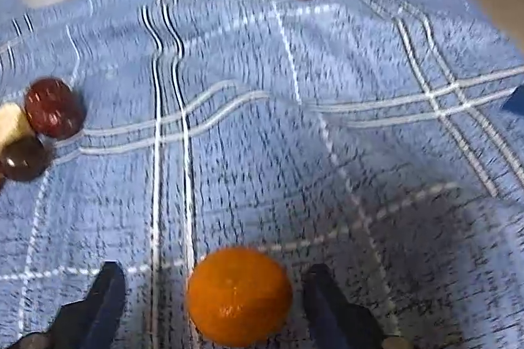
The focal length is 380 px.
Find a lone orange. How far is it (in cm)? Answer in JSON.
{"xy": [240, 296], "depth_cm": 10.9}
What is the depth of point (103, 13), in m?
0.307
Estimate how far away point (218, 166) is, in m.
0.176
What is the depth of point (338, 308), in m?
0.088
